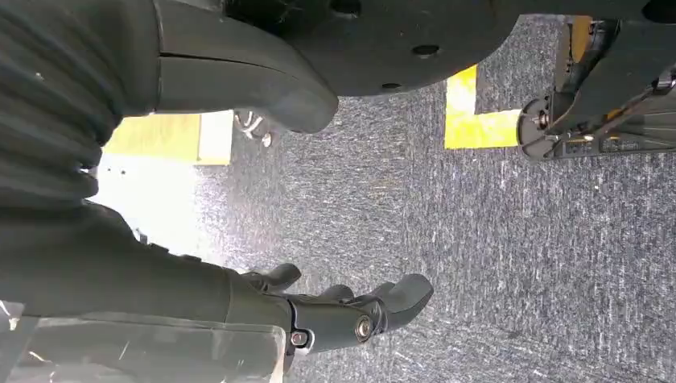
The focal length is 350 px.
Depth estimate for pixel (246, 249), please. 53.3 in
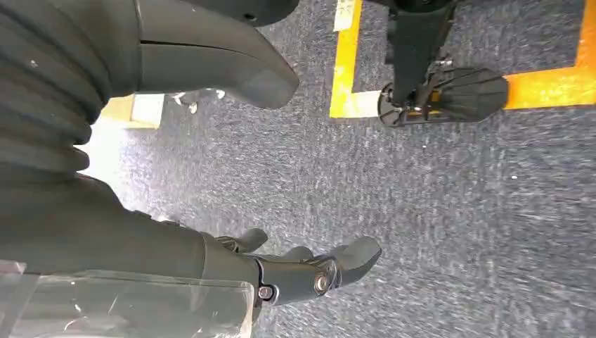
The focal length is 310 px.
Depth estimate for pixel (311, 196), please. 31.5 in
